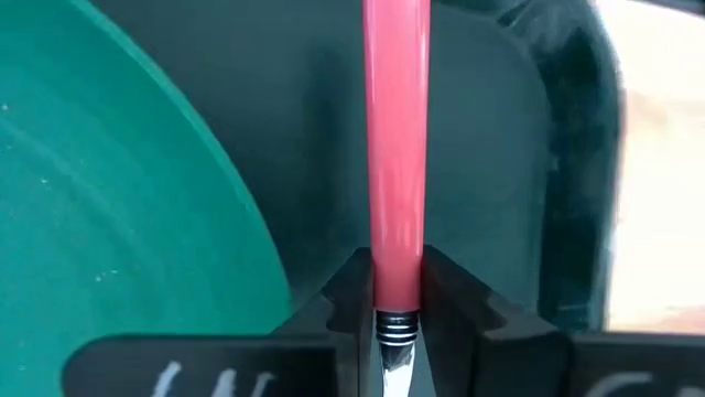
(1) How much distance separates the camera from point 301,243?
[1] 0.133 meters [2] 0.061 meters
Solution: 1
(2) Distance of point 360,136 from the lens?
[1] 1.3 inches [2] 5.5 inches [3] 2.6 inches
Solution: 2
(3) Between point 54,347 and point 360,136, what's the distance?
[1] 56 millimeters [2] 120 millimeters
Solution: 2
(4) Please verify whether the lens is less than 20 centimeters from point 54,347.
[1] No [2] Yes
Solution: 2
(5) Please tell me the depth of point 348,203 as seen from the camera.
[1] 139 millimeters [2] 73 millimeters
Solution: 1
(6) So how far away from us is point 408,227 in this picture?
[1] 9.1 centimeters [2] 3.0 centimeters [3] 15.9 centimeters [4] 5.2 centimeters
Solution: 1
